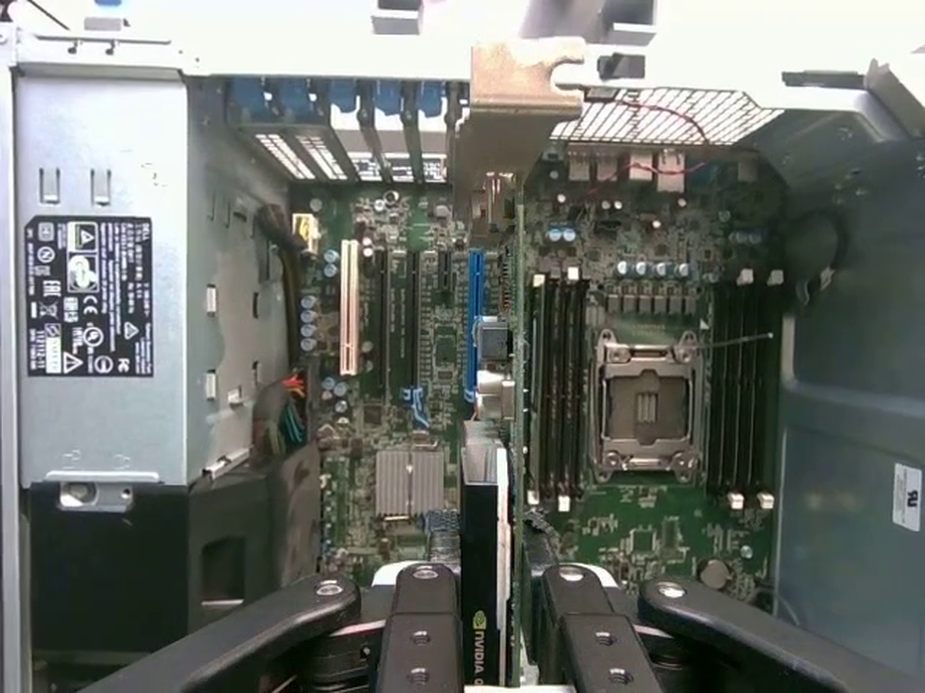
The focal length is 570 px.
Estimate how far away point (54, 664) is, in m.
0.232
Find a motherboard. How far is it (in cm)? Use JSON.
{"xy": [627, 280], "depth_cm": 37.7}
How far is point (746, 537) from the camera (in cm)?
38.7
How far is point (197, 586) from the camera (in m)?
0.237
